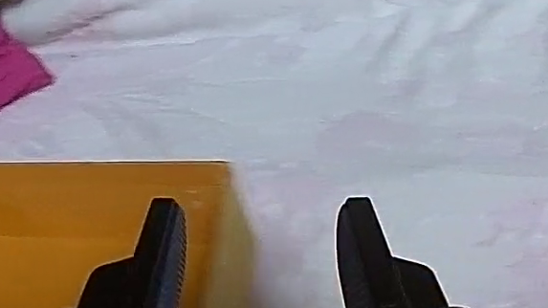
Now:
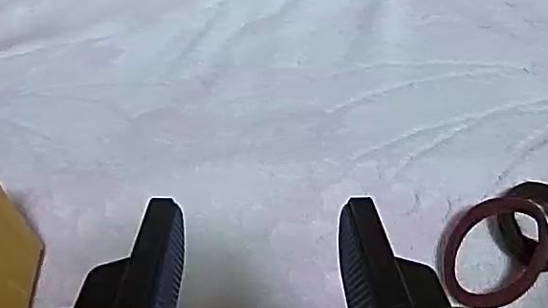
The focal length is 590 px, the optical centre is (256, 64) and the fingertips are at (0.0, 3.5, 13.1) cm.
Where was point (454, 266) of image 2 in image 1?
out of view
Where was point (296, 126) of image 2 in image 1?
[507, 141]
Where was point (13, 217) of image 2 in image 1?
[239, 211]
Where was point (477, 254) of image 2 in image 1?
out of view
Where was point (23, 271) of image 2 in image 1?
[245, 268]
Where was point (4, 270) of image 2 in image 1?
[238, 263]
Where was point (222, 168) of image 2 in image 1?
[439, 176]
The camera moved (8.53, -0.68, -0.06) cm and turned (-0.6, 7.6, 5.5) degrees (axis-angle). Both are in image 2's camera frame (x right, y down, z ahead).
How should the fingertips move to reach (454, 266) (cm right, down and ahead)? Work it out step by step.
In image 1: out of view, so can't triangulate
Estimated depth ≈ 24.7 cm
Right of the camera ≈ 9.1 cm
Down from the camera ≈ 9.2 cm
From the fingertips = (right, down, depth) - fingertips = (9.1, 9.2, 24.7) - (0.0, 3.5, 13.1) = (9.1, 5.7, 11.6) cm
Between the fingers? no
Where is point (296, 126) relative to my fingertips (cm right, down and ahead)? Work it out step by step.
In image 1: (507, 141)
Lens distortion: too large to triangulate
Estimated depth ≈ 35.0 cm
Right of the camera = (x - centre x) × depth / focal length = (296 - 256) × 35.0 / 590 = 2.4 cm
Down from the camera = (y - centre y) × depth / focal length = (126 - 64) × 35.0 / 590 = 3.7 cm
From the fingertips = (right, down, depth) - fingertips = (2.4, 3.7, 35.0) - (0.0, 3.5, 13.1) = (2.4, 0.2, 21.9) cm
Between the fingers? no
